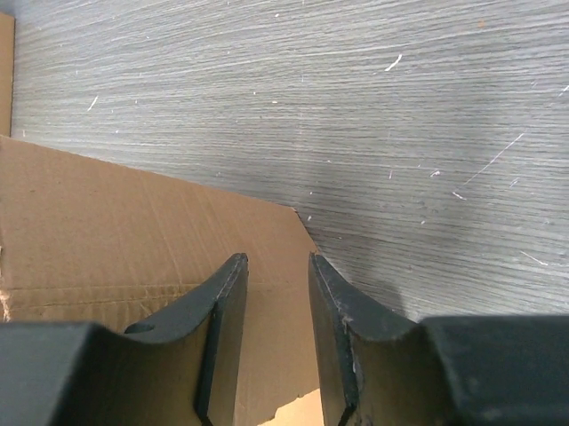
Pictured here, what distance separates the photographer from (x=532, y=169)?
175 millimetres

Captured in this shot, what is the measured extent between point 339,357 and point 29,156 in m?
0.121

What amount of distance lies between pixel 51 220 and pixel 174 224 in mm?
50

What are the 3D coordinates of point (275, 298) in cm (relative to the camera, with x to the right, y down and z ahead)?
(-0.2, 4.2, 17.8)

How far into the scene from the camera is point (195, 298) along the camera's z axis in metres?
0.095

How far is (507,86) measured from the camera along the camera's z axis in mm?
179

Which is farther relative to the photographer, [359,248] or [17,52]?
[17,52]

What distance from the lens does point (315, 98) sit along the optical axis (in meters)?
0.241

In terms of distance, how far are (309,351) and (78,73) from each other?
420 mm

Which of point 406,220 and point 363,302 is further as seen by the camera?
point 406,220

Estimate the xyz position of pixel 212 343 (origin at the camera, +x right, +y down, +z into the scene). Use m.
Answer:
(-0.015, 0.029, 0.079)

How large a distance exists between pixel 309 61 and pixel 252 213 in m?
0.118

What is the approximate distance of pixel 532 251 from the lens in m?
0.175

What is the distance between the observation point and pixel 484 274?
0.187 meters

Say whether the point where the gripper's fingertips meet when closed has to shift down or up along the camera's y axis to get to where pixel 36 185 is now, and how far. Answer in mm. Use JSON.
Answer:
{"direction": "up", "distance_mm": 28}

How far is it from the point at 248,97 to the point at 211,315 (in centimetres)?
22.2

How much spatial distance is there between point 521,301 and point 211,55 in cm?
28.2

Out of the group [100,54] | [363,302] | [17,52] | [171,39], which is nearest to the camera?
[363,302]

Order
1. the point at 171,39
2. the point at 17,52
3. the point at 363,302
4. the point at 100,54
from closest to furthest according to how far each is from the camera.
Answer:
the point at 363,302 → the point at 171,39 → the point at 100,54 → the point at 17,52

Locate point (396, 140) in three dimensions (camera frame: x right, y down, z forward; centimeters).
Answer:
(7.1, -4.7, 21.2)

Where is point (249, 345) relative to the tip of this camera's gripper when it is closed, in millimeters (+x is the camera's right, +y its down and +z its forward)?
(-11, 38, 2)

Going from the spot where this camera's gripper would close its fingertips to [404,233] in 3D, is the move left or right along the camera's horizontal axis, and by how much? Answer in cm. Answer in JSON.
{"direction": "right", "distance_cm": 7.7}

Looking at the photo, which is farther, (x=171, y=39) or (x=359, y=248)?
(x=171, y=39)

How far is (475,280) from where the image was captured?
0.190 meters

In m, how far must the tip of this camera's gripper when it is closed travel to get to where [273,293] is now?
0.036

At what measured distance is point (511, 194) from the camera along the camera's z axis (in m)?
0.180

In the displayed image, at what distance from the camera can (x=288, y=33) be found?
0.251 m
